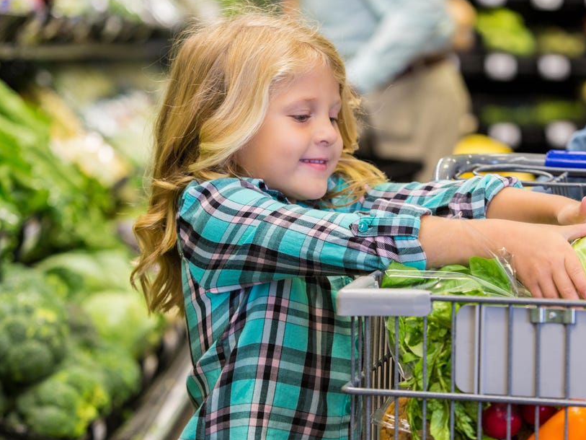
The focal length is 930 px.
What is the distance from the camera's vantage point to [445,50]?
4466 millimetres

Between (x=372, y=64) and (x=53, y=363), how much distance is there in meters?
1.98

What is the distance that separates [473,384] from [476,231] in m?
0.27

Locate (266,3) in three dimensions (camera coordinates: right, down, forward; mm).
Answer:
(-60, -485, 2104)

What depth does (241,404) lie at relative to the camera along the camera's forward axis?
154 cm

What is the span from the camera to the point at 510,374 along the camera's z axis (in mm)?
1166

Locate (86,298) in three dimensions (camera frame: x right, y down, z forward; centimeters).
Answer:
(-79, 30, 357)

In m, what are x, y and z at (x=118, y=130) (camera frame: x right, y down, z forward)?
(-0.91, -0.47, 4.85)

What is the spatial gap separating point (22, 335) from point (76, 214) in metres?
0.92

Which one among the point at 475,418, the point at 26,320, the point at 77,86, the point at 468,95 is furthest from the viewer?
the point at 468,95

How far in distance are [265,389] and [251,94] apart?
1.70 feet

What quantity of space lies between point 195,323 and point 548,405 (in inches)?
28.2

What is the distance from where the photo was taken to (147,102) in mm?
5325

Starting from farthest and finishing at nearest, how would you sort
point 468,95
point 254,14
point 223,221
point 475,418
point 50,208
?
point 468,95 > point 50,208 > point 254,14 > point 223,221 > point 475,418

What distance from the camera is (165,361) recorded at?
3.60 m

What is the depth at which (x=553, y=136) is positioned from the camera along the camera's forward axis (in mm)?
6979

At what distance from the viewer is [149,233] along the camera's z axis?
5.88ft

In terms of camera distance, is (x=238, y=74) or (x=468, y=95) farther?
(x=468, y=95)

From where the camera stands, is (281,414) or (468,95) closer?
(281,414)

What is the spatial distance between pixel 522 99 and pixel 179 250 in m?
6.07

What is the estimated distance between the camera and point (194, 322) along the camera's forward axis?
1.68 metres

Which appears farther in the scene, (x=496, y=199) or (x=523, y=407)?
(x=496, y=199)

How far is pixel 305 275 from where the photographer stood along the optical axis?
146 centimetres
